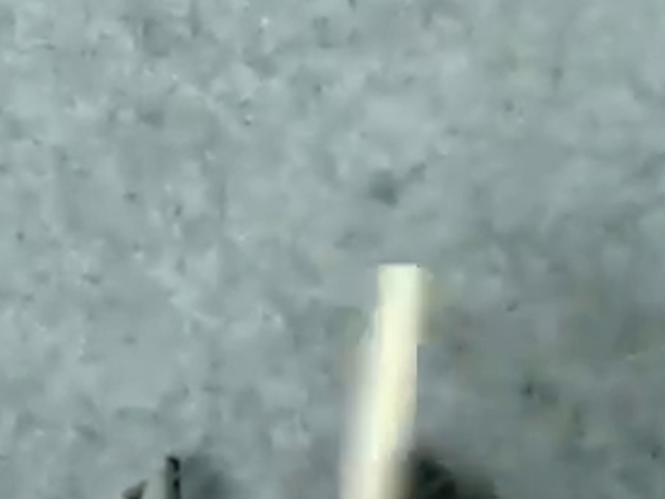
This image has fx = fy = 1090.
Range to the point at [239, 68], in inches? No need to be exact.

Roughly 6 in

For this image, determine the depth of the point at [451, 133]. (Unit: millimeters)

Roughly 155 mm

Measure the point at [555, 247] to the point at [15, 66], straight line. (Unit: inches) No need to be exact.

Roughly 3 in

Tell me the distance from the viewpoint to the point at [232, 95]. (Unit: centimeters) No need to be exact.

Roughly 15 cm

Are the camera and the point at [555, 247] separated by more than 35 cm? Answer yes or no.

No

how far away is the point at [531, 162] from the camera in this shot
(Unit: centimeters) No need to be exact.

Roughly 15 cm

